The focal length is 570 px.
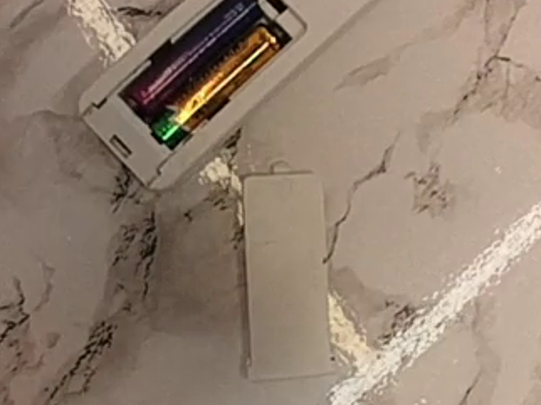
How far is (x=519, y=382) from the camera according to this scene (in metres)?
0.176

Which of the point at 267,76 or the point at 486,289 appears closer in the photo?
the point at 267,76

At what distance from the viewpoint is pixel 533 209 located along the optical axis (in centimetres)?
17.8

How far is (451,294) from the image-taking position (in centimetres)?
17.4

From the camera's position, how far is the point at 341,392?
170 millimetres

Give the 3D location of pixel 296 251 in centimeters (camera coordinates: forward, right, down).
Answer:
(16.8, 0.8, 1.4)

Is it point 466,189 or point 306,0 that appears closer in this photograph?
point 306,0

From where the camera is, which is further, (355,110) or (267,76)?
(355,110)

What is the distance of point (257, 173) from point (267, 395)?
0.068m

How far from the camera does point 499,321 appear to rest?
0.176 meters

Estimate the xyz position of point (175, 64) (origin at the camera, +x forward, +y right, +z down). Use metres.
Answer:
(0.148, -0.025, -0.037)

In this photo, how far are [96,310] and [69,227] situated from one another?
0.085 feet

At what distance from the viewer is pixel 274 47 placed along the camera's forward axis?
15.1 centimetres

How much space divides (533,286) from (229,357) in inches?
4.09

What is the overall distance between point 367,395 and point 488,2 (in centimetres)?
13.8

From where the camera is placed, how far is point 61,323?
0.531ft

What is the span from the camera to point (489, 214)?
17.6 centimetres

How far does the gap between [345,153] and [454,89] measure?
0.043m

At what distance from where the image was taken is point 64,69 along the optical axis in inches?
6.43

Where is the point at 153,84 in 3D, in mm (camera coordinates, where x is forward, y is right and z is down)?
(147, -31, -31)

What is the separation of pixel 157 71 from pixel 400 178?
0.080 m
